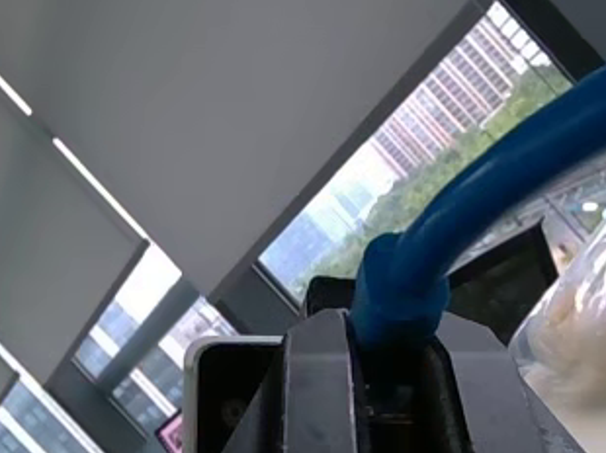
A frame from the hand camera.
Q: Need depth of the surface at (x=511, y=385) from the camera. Answer in inches. Roughly is fine. Leave out the unit.
A: 3
Q: From this vantage point, how far off is the surface at (x=528, y=401)? Answer in inches. Roughly is fine. Leave out the unit.
A: 3
Q: The surface at (x=284, y=387) is how far from the camera? Answer in inches. Roughly is fine. Leave out the unit.
A: 3
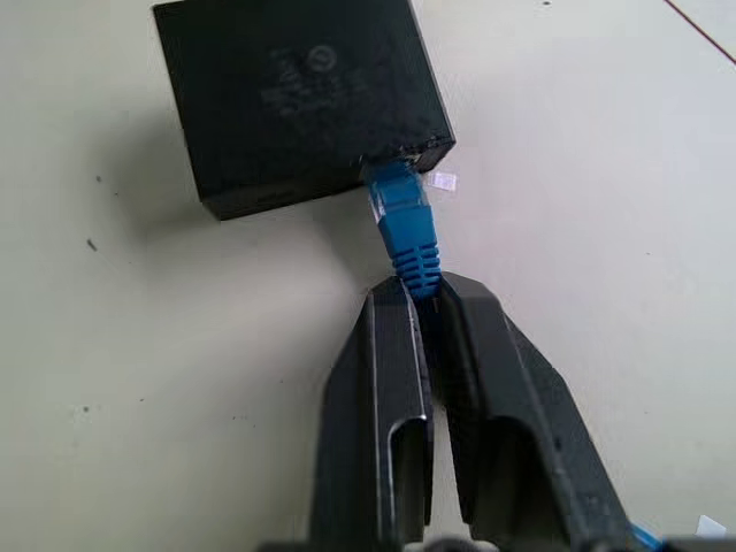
Q: Need depth of the small black box located at (x=300, y=99) from the camera. Answer in inches. Roughly is fine. Leave out the unit.
A: 3
Q: From this vantage point, how far off is the surface at (x=342, y=369)? Answer in inches. Roughly is fine. Leave out the unit.
A: 3
Q: The surface at (x=132, y=411) is how far from the camera? Answer in inches. Roughly is fine. Leave out the unit.
A: 4
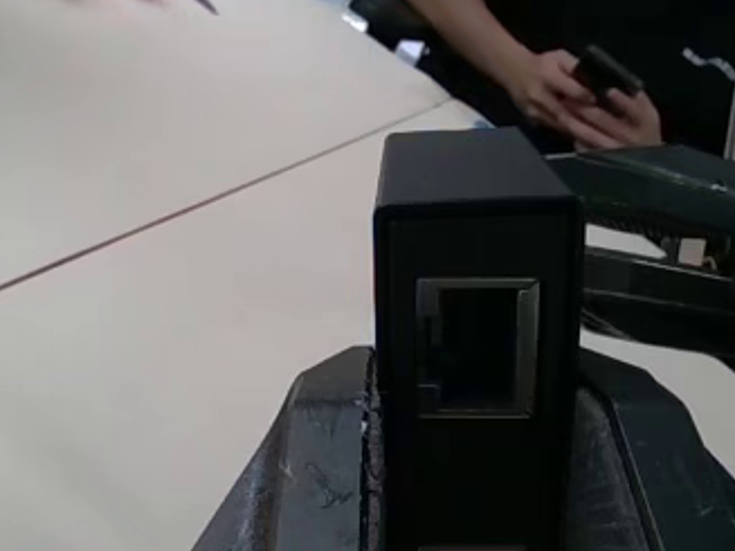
Q: Need depth of the surface at (x=634, y=522) from the camera. Answer in inches. Roughly is fine. Leave out the unit.
A: 3
Q: From this vantage point, how far off is the small black box located at (x=470, y=441)? Answer in inches. Roughly is fine. Leave out the unit.
A: 3
Q: The surface at (x=459, y=345) is how far from the camera? Answer in inches. Roughly is fine. Leave out the unit.
A: 3
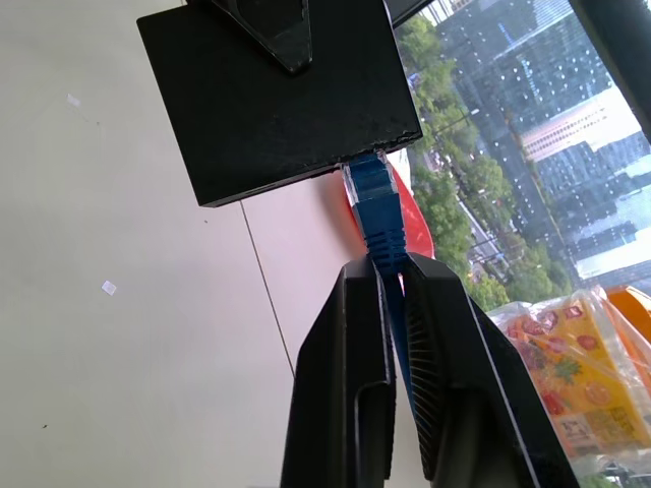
Q: Need depth of the surface at (x=363, y=20) from the camera. Answer in inches. Roughly is fine. Leave out the unit.
A: 4
Q: From this vantage point, how far off is the surface at (x=15, y=293)? Answer in inches. Roughly is fine. Leave out the unit.
A: 6
Q: The surface at (x=386, y=262) is how far from the camera? Answer in inches. Roughly is fine. Leave out the unit.
A: 4
